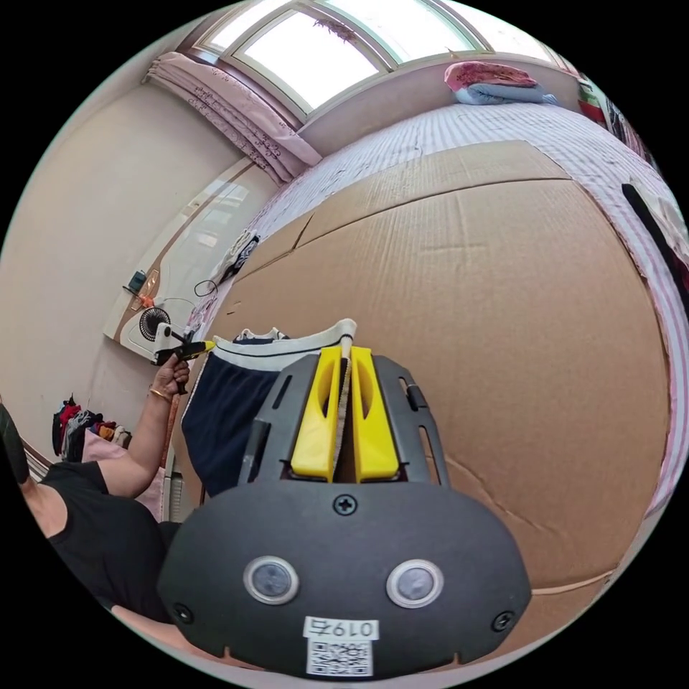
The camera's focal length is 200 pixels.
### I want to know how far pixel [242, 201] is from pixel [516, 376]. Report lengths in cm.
approximately 289.2 cm

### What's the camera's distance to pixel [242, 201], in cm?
approximately 188.1 cm

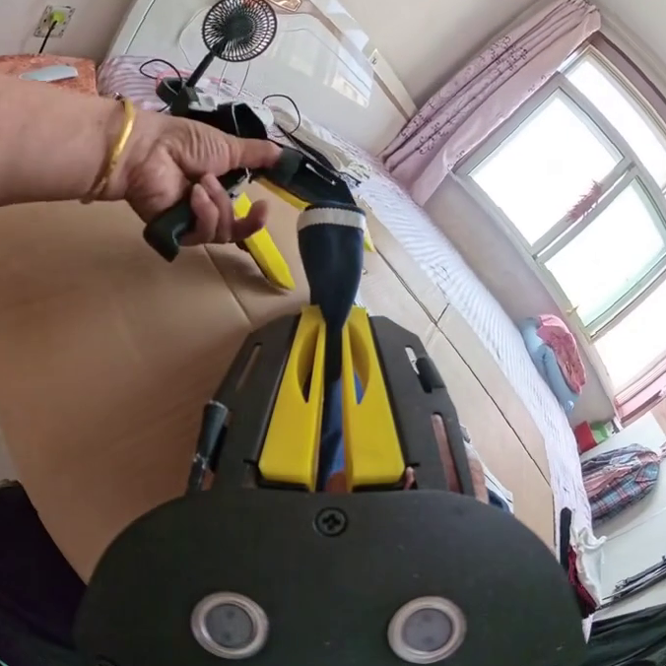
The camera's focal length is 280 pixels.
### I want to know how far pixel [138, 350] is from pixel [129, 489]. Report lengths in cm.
approximately 16.3 cm

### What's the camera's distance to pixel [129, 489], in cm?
approximately 21.1 cm

